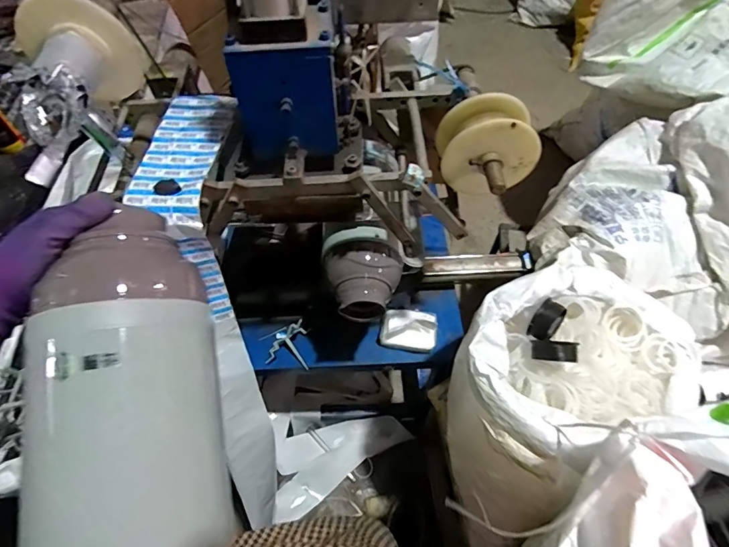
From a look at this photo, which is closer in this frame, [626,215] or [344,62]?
[344,62]

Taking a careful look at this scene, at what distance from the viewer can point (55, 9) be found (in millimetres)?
478

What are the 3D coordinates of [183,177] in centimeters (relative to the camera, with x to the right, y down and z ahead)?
(-25.6, -13.6, 59.9)

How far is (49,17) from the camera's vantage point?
0.482m

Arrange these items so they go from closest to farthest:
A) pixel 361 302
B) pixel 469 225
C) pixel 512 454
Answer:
1. pixel 512 454
2. pixel 361 302
3. pixel 469 225

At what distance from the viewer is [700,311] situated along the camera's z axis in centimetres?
87.4

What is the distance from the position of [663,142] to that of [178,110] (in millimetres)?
1014

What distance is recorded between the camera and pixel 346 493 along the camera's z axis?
128.5 centimetres

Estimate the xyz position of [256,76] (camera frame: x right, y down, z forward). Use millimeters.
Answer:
(-130, -238, 512)

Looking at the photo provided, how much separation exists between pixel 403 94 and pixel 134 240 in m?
0.483

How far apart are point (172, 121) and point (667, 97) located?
4.201 feet

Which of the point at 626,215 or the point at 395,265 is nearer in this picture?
the point at 395,265

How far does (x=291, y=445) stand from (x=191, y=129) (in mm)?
1057

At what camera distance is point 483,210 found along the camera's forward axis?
200.0 cm

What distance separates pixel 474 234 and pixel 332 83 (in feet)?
5.075

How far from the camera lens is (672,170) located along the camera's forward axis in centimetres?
91.6

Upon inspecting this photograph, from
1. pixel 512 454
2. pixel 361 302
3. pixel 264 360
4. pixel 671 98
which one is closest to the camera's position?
pixel 512 454

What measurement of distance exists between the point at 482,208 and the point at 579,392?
144.4cm

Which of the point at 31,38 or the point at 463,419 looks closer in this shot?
the point at 31,38

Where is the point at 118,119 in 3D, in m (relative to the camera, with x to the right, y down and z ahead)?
(-0.396, -0.248, 0.683)

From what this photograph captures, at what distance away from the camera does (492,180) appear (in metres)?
0.587

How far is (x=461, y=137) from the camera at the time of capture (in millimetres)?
580

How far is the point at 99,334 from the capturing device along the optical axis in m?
0.340
